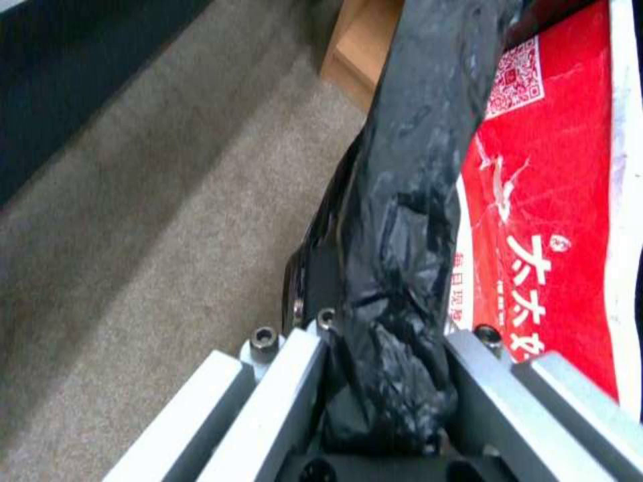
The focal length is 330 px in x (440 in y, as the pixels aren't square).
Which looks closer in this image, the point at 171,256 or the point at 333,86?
the point at 171,256

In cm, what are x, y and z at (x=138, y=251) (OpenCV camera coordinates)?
(-25.8, 1.2, 46.3)

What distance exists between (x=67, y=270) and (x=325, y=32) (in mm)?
565

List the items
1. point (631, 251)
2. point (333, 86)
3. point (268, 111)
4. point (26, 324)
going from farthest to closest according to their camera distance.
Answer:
point (333, 86)
point (268, 111)
point (26, 324)
point (631, 251)

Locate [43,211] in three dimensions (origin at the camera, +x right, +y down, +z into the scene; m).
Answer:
(-0.375, -0.029, 0.438)

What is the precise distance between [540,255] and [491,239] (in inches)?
0.87

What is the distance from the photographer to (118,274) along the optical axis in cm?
44.6

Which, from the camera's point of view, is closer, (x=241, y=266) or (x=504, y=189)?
(x=504, y=189)

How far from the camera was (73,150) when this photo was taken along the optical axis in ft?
1.549

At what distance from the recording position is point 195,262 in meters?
0.483

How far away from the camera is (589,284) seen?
5.45 inches

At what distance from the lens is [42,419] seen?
37.8cm

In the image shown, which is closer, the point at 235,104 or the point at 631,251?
the point at 631,251

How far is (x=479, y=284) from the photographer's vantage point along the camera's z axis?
0.168m

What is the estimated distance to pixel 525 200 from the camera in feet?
0.525

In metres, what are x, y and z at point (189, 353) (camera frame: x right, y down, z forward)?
(-0.180, 0.116, 0.447)

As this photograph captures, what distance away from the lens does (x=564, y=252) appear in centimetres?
14.6

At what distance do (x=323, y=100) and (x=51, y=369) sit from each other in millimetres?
528

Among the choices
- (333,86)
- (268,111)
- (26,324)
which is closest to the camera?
(26,324)

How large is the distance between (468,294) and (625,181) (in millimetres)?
72

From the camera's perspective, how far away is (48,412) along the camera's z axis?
381 mm

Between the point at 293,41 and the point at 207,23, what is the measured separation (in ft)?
0.545

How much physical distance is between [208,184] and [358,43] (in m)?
0.343
